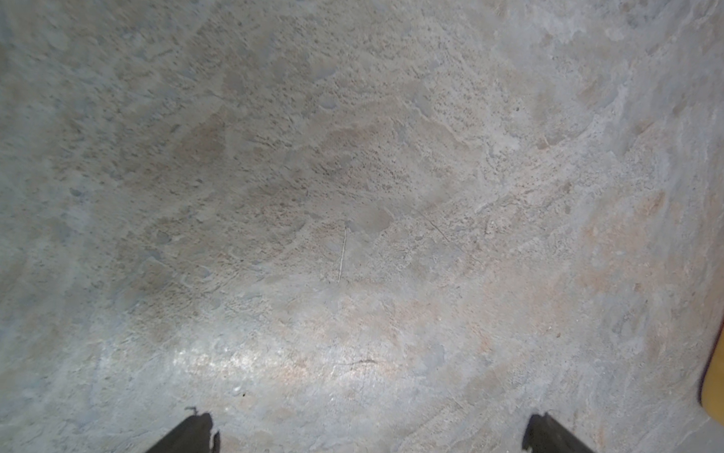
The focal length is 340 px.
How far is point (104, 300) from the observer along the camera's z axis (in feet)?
0.39

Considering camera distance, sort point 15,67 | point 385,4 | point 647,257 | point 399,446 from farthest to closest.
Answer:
point 647,257
point 399,446
point 385,4
point 15,67

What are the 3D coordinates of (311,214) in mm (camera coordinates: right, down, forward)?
(-21, -4, 143)

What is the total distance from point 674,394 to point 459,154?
34.3 cm

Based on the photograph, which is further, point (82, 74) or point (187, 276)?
point (187, 276)

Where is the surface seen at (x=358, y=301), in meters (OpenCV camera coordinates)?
(-0.002, 0.033, 0.158)

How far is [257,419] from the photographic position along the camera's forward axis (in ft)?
0.49

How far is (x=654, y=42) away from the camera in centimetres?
20.9

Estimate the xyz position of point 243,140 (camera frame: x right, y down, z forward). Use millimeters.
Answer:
(-44, -30, 129)

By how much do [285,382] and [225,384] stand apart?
0.081 ft

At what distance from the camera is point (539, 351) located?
217 mm

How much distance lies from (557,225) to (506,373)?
0.09m

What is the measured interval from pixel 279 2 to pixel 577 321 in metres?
0.25

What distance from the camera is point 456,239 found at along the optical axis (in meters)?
0.17

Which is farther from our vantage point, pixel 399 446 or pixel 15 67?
pixel 399 446

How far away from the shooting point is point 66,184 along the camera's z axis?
11.1cm

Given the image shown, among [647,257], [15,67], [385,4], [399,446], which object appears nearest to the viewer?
[15,67]

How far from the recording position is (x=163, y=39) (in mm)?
115

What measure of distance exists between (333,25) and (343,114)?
31 mm

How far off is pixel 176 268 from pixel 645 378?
366 mm

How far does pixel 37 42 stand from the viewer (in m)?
0.10

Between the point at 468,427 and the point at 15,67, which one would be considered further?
the point at 468,427

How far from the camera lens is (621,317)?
0.816 feet
